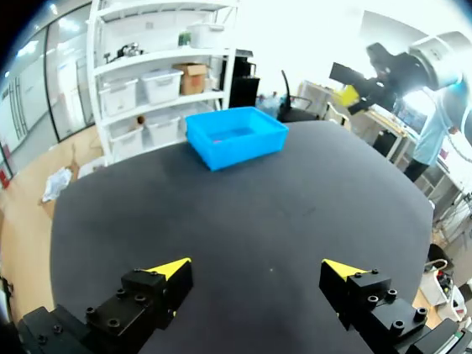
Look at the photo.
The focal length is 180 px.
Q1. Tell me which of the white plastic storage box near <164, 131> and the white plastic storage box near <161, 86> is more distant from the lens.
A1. the white plastic storage box near <164, 131>

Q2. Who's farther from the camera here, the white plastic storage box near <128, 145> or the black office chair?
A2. the black office chair

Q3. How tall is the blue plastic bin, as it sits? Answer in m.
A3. ~0.070 m

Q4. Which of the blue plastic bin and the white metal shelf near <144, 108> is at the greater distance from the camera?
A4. the white metal shelf

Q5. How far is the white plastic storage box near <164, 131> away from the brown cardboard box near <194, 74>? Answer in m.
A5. ~0.545 m

